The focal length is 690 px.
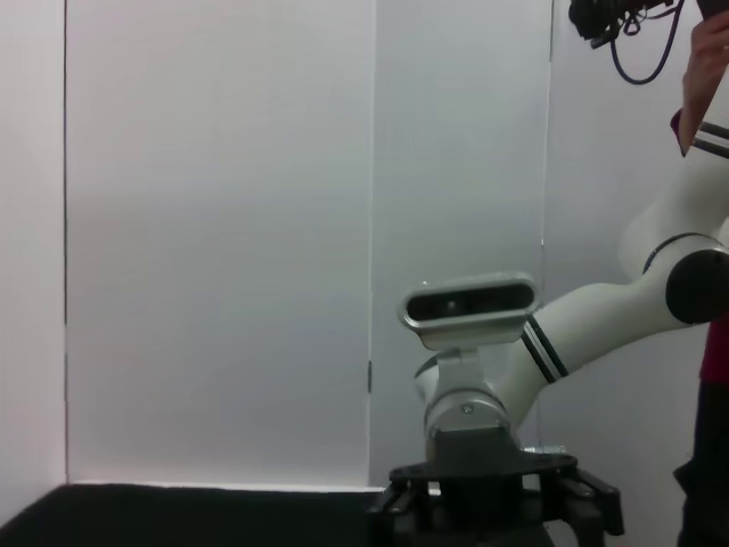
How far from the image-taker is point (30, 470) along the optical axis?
79.9cm

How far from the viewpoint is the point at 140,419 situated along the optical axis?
0.877m

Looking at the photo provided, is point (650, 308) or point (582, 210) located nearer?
point (650, 308)

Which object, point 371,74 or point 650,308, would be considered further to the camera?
point 371,74

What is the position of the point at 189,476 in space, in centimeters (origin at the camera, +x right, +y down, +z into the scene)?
(-21.0, 25.2, 87.8)

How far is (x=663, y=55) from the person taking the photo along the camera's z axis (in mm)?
922

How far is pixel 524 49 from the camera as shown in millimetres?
916

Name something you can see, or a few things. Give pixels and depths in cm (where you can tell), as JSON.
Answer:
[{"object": "person", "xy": [697, 91]}, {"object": "white wall", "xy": [229, 228], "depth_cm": 89.2}]

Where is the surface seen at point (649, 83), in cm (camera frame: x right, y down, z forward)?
(38.5, -25.4, 92.2)

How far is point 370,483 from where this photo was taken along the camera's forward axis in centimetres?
89.2

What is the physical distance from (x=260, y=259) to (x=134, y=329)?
0.180 meters

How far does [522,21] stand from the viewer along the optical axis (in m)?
0.916

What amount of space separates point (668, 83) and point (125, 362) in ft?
2.593

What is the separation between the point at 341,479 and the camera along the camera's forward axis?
887 millimetres

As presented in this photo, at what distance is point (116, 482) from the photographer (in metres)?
0.874

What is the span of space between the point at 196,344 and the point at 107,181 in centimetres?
23.7

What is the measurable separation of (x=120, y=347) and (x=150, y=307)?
6.2cm
